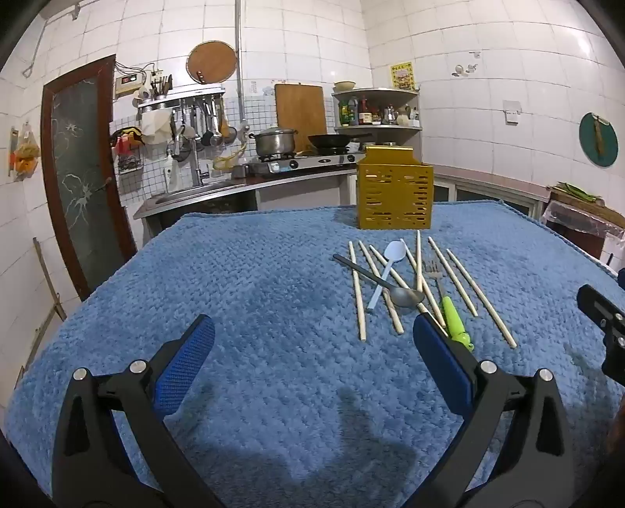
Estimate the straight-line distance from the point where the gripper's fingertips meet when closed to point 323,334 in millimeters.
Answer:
103

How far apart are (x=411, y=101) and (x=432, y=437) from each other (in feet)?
7.28

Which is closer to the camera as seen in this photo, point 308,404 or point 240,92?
point 308,404

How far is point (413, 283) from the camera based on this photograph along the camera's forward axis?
0.935 feet

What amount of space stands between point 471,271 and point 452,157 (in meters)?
1.72

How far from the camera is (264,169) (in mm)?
1273

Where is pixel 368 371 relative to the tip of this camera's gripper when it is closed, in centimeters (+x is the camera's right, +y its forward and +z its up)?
(4.6, 4.5, -6.5)

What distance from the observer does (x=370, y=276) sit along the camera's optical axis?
0.957 feet

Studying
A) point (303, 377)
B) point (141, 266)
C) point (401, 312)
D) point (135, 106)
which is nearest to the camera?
point (303, 377)

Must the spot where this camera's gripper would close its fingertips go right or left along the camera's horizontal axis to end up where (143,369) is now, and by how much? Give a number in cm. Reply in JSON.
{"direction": "left", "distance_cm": 5.8}

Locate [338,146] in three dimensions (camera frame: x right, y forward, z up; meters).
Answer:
(0.175, 1.514, 0.687)

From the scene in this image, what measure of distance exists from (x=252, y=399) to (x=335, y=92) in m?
2.16

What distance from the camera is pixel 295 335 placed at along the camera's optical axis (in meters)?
0.22

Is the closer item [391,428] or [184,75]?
[391,428]

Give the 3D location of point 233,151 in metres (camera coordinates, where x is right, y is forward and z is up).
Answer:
(-0.545, 1.510, 0.675)

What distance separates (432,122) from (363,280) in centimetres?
191.4

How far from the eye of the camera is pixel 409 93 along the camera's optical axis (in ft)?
5.13

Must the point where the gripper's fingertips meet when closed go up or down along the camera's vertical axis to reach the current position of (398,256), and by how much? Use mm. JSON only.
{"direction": "up", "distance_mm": 24}

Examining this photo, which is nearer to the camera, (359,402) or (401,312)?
(359,402)

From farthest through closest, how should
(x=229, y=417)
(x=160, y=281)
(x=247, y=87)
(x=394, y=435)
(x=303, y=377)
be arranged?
(x=247, y=87) > (x=160, y=281) > (x=303, y=377) > (x=229, y=417) > (x=394, y=435)

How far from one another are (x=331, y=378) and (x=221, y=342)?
0.11m

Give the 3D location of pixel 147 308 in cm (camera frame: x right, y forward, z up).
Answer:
(-21.8, 25.9, -7.8)

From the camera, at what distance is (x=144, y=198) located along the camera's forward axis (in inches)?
50.96

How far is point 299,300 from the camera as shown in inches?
10.78

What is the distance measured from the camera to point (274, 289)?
297mm

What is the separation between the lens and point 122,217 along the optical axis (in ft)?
4.06

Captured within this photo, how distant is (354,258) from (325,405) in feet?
0.76
